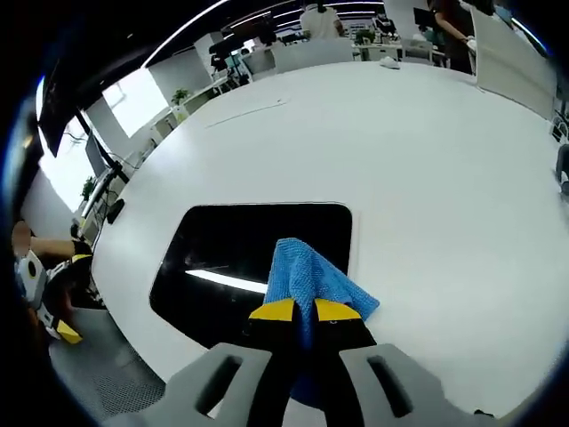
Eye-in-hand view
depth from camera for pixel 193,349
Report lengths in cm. 12.7 centimeters
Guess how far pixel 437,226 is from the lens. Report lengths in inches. 5.3 inches
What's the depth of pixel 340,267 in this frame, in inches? 5.4 inches
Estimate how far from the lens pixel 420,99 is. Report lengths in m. 0.294 meters
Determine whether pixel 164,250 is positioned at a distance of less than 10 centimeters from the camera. nope
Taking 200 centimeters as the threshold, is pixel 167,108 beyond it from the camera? yep
